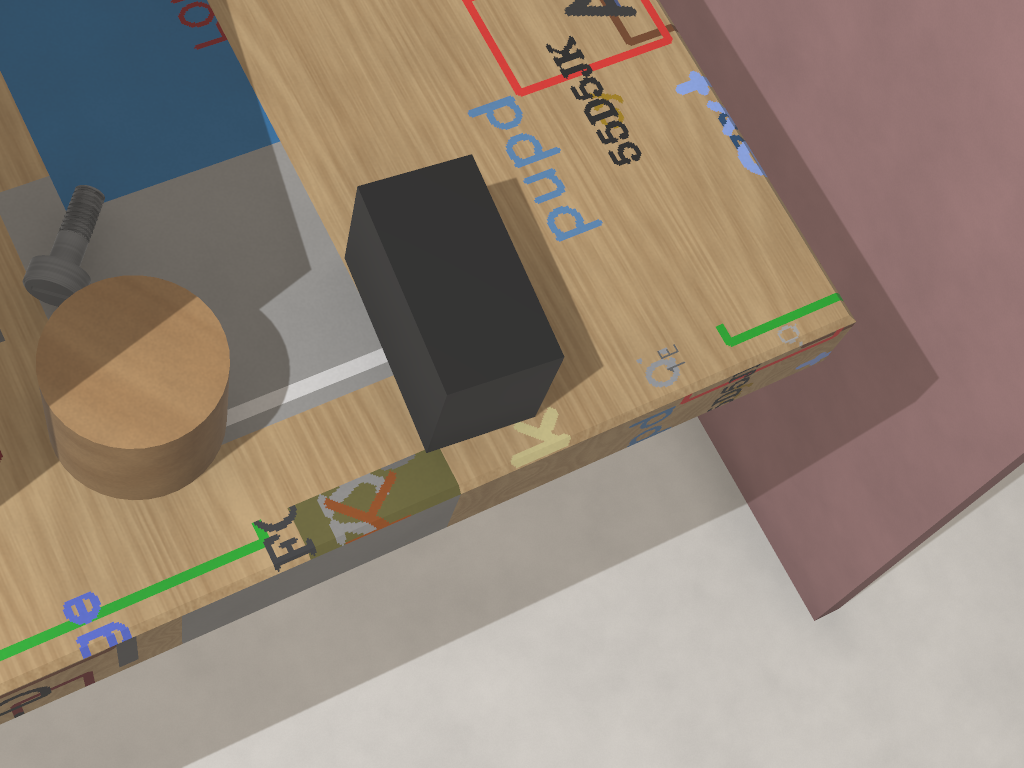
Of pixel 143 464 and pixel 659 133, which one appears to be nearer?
pixel 143 464

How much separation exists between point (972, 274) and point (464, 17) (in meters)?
0.419

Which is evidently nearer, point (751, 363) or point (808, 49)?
point (751, 363)

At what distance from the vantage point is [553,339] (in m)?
0.402

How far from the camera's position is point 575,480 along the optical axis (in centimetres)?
112.9

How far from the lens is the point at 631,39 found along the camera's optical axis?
0.486 m

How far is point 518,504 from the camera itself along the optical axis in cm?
111.6

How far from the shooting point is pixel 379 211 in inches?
16.04

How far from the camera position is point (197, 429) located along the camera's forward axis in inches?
15.10

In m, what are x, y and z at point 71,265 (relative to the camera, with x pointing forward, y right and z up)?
(0.413, -0.106, 0.029)

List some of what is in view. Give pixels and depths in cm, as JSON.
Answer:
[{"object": "bolt", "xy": [66, 251], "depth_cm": 41.8}]

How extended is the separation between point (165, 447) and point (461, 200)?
0.093 meters

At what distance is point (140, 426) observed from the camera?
0.379 metres

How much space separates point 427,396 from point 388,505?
3.0 cm

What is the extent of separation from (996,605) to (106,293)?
34.63 inches

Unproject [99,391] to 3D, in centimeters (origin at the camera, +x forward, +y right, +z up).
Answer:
(38.1, -9.2, -0.2)

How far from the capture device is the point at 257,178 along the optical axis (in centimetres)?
44.8

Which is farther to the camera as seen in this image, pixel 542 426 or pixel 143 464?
pixel 542 426
